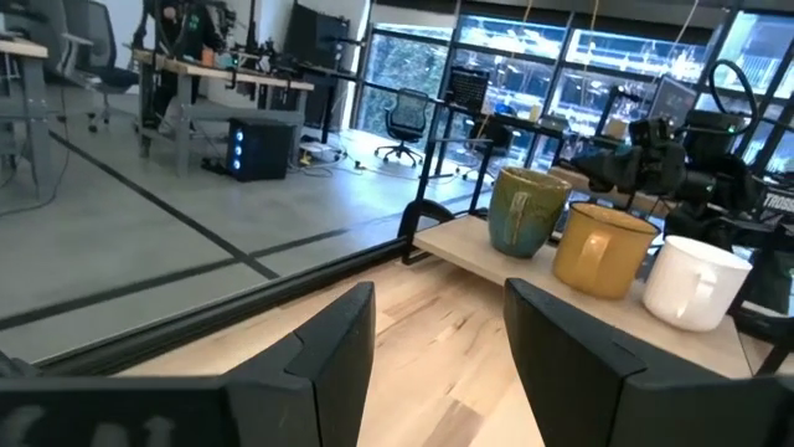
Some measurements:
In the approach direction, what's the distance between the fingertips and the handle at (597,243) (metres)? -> Around 0.333 metres to go.
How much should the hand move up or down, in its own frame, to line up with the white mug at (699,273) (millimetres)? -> In the gripper's own frame, the vertical correction needed to align with the white mug at (699,273) is 136 millimetres down.
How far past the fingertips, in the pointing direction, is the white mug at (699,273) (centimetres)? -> Roughly 28.9 centimetres.
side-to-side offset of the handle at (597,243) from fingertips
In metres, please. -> Roughly 0.215 metres to the right for the handle at (597,243).
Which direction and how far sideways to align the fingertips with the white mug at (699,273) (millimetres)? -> Just about 308 millimetres to the right.
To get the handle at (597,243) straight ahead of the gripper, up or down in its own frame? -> To aim directly at the handle at (597,243), the end effector must shift, in its own frame, down.
